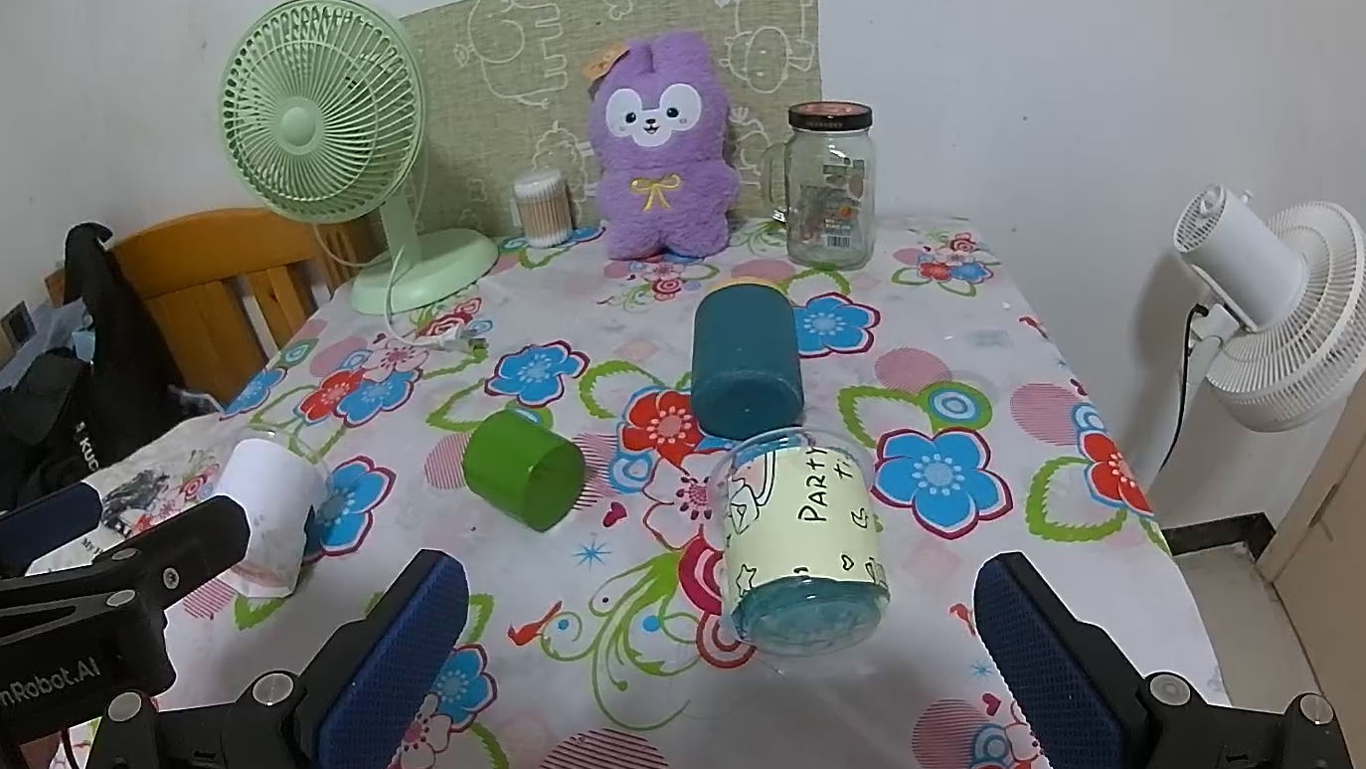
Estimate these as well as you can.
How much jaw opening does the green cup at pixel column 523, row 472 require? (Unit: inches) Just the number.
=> 2.6
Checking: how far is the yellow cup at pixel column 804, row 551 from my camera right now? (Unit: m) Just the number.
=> 0.213
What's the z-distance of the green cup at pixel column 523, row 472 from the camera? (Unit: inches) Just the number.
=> 11.4
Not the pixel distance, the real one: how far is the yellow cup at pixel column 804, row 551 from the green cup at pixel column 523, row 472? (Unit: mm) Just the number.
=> 149
